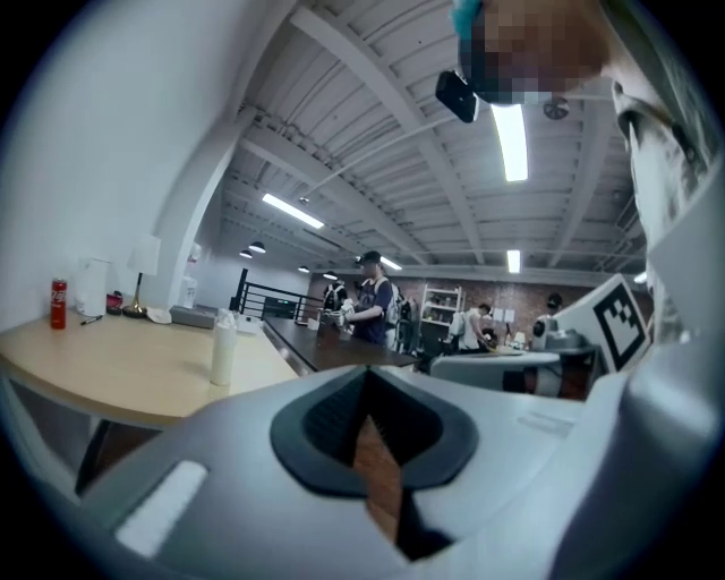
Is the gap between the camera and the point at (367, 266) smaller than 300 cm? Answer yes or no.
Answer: yes
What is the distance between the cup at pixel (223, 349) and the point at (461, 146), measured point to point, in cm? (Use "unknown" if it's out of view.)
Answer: 248
